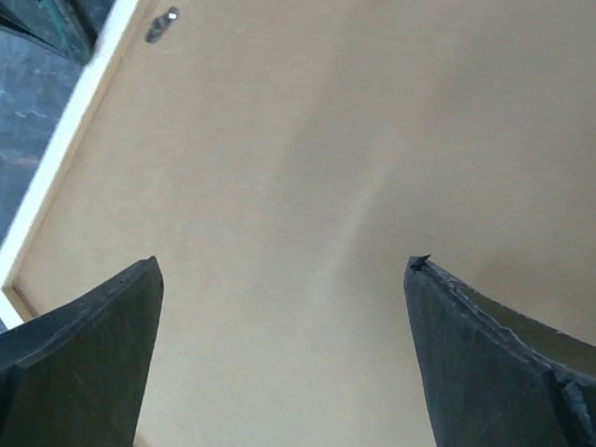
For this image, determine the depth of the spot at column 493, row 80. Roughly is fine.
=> 19 cm
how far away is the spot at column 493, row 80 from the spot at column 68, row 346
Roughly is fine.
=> 17 cm
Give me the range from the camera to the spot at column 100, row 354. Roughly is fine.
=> 10 cm
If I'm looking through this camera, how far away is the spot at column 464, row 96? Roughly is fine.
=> 20 cm
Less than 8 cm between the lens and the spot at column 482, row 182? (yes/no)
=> no
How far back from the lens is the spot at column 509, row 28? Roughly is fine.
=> 19 cm
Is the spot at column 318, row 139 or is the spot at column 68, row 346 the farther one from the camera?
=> the spot at column 318, row 139
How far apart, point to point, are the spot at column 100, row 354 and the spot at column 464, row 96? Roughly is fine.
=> 16 cm
